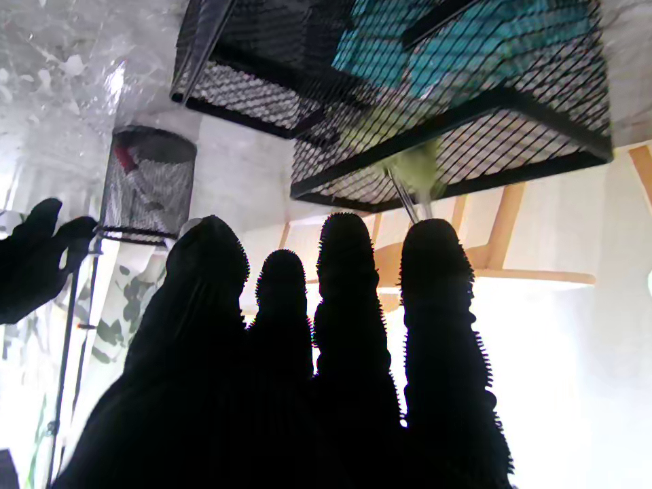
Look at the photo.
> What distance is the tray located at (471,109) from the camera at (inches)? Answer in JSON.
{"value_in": 4}
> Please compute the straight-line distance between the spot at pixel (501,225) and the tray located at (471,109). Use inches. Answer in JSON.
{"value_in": 12}
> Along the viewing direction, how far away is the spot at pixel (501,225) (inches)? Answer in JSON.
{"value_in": 15}
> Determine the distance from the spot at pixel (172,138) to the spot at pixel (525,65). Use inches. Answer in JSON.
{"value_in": 12}
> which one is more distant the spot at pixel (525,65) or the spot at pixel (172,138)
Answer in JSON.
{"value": "spot at pixel (172,138)"}
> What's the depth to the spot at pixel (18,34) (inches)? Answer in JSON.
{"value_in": 8}
